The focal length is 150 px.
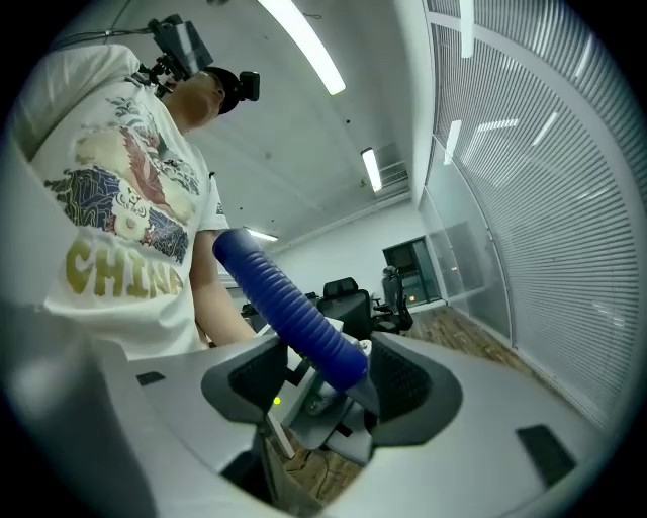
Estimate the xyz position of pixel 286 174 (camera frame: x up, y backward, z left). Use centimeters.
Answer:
(198.5, -325.2, 93.0)

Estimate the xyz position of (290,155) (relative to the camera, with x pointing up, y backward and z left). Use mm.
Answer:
(2173, -2790, 745)

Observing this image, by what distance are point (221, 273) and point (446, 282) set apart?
6.510m

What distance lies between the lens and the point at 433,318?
2951mm

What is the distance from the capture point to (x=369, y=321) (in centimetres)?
156.4

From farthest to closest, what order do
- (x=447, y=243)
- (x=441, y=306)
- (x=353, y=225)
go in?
(x=353, y=225)
(x=441, y=306)
(x=447, y=243)

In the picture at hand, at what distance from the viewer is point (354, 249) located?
4818mm

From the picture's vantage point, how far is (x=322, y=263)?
5.202 m

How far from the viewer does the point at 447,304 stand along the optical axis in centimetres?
346.0

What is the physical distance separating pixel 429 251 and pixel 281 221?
15.615ft

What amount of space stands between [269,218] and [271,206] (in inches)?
21.79

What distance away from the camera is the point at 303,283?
5.461 meters

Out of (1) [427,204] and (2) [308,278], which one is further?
(2) [308,278]

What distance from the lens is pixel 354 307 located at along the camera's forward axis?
1.589m

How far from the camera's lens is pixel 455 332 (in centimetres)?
189.6

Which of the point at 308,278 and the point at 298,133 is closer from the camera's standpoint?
the point at 298,133

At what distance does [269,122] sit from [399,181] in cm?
340.8

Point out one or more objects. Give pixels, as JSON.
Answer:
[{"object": "ribbed dark blue handle grip", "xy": [293, 309]}]
